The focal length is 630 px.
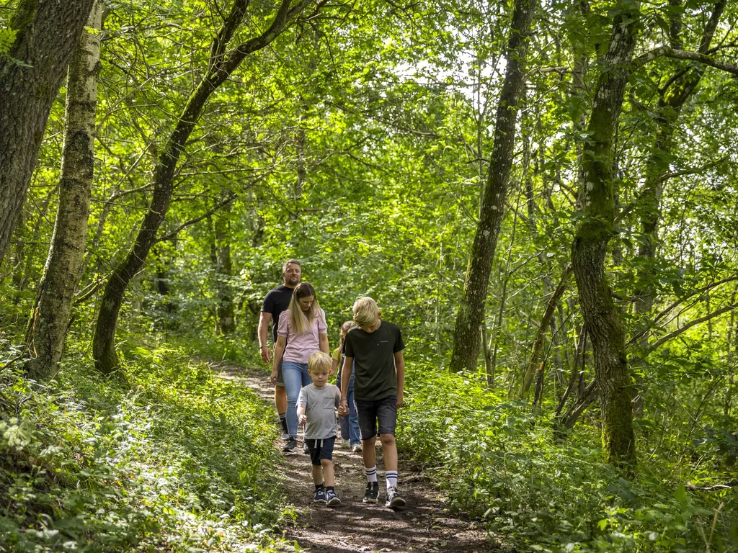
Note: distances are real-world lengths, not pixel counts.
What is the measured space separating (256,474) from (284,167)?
6.48 meters

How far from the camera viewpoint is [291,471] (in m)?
7.93

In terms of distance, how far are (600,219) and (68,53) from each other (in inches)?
199

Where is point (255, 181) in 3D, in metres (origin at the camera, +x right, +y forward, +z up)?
(-2.05, 11.38, 1.71)

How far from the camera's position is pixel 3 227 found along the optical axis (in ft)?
14.0

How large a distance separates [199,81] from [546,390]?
10632 mm

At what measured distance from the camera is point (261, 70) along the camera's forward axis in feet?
40.2

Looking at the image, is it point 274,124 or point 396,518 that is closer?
point 396,518

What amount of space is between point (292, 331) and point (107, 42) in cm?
481

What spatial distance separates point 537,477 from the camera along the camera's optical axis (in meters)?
5.62

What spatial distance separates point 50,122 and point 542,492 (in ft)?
29.5

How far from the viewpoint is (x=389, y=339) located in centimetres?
648

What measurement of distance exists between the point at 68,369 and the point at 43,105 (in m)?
4.56

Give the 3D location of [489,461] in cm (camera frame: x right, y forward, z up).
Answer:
(118, 616, -182)

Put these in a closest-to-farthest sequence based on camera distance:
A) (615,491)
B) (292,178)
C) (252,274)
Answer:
(615,491) → (292,178) → (252,274)

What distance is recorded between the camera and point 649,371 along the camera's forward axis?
6887mm

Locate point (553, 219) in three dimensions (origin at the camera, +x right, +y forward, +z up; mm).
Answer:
(2387, 8117, 740)

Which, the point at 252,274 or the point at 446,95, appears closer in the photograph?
the point at 446,95

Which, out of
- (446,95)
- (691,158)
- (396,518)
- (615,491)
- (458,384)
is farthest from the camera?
(446,95)

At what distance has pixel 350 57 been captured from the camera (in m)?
14.0

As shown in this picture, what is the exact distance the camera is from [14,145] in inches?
170

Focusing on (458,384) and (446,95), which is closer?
(458,384)

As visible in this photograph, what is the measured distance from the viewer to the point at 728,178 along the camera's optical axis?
10.8 m
